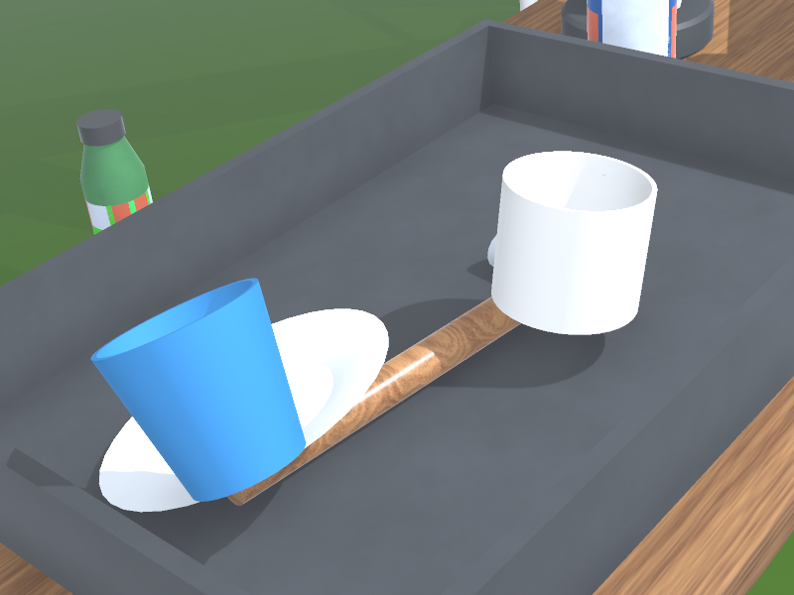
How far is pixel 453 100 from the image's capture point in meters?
1.078

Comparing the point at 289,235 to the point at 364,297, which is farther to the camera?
the point at 289,235

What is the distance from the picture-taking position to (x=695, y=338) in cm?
80.3

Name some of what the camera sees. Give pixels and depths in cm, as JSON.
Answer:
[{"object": "cup", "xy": [208, 390], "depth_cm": 60.3}]

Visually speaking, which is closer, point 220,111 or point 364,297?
point 364,297

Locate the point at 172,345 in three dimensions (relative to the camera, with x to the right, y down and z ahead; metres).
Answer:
(-0.104, 0.022, 0.593)

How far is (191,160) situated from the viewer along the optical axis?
100.00 inches

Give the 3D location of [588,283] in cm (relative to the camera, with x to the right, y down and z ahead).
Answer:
(11.0, -0.8, 73.9)

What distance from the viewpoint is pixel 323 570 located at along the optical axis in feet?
2.181

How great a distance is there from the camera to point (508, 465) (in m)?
0.720

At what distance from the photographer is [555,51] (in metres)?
1.050

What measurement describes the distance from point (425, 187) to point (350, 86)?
71.02 inches

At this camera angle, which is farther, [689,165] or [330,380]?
[689,165]

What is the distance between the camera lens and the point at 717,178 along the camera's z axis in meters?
0.973

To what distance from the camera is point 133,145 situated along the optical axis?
2.625m

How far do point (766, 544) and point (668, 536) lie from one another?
5.2 cm

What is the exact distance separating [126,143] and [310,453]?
0.271 m

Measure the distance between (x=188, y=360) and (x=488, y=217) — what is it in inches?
15.97
